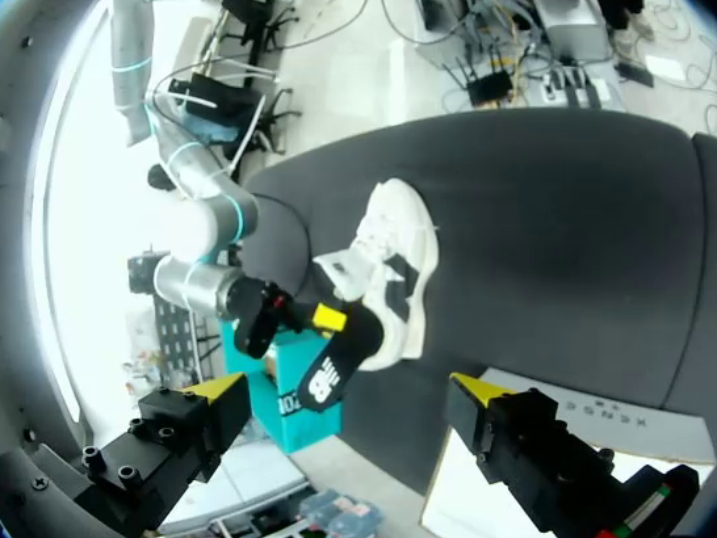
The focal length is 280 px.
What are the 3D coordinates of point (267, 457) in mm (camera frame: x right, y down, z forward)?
(-1076, 2247, 2623)

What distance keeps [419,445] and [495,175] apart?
473 mm

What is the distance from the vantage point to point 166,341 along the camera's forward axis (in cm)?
229.9

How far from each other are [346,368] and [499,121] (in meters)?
0.394

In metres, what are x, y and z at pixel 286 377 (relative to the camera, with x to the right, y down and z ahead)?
(-0.134, 0.204, 0.484)

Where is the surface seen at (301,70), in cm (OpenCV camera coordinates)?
(-49.6, -178.4, 197.8)

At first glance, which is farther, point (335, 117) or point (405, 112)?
point (335, 117)

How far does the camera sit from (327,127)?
175.1 cm

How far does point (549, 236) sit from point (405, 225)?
0.198m

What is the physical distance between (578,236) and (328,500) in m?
2.694

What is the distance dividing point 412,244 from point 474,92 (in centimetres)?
93.8

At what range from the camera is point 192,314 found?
243.2cm

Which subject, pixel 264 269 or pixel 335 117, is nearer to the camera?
pixel 264 269

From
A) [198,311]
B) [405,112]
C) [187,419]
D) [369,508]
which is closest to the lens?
[187,419]

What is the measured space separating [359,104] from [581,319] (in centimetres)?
168.5

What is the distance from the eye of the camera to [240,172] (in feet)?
9.782

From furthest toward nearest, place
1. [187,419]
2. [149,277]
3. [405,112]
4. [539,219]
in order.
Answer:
[149,277], [405,112], [539,219], [187,419]

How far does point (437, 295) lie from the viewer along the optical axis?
404mm

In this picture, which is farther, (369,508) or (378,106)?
(369,508)

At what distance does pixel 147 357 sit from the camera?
2.448 metres

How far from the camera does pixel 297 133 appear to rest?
203.9 cm

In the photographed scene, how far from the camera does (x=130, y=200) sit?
7.132ft

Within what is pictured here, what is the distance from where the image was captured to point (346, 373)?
0.345 m
